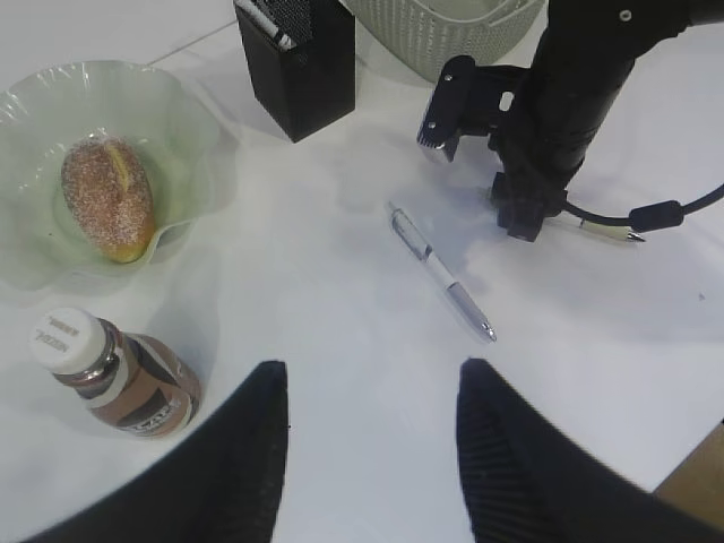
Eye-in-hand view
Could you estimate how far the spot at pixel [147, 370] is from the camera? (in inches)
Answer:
Roughly 12.9 inches from the viewpoint.
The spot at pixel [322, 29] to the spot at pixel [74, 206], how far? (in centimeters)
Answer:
Around 25.3 centimeters, point to point.
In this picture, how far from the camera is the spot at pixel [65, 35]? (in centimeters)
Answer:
Maybe 58.4 centimeters.
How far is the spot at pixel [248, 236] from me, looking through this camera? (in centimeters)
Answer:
It's roughly 48.3 centimeters from the lens.
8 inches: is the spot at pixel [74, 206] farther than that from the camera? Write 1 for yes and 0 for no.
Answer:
1
